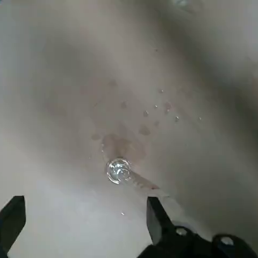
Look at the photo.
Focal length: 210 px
distance from fingertips to the cylinder at (118,170) (mm)?
=> 311
